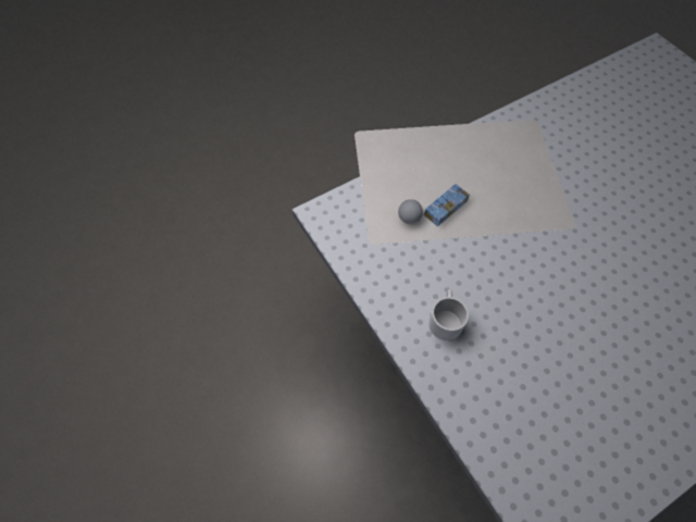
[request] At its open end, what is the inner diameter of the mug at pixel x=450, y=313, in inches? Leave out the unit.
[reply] 2.6
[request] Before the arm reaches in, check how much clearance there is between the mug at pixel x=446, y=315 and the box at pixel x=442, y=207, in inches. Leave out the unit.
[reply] 7.1
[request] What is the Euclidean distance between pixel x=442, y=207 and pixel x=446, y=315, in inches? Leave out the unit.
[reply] 10.3
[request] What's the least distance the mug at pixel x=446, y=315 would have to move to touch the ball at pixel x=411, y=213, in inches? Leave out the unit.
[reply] 7.3
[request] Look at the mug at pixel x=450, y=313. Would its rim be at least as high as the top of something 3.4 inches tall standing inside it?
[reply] nope
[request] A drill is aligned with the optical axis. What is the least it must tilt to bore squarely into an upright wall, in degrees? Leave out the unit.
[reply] 61
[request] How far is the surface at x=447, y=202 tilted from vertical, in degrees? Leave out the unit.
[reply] 89
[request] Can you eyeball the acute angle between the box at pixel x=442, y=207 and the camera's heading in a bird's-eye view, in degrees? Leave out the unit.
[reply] 46
